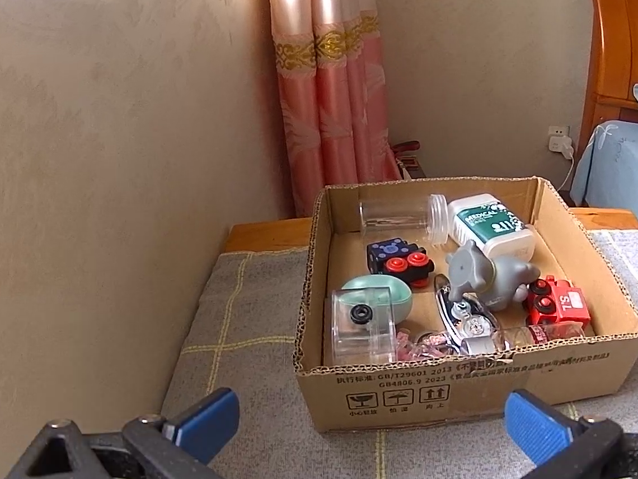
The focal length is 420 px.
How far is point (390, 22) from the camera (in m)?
1.126
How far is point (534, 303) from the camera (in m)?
0.333
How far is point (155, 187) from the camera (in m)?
0.338
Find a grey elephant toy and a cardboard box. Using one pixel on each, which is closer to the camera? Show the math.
Grey elephant toy: at (500, 280), depth ≈ 32.7 cm
Cardboard box: at (450, 389), depth ≈ 27.1 cm
Depths: 27.1 < 32.7
Answer: cardboard box
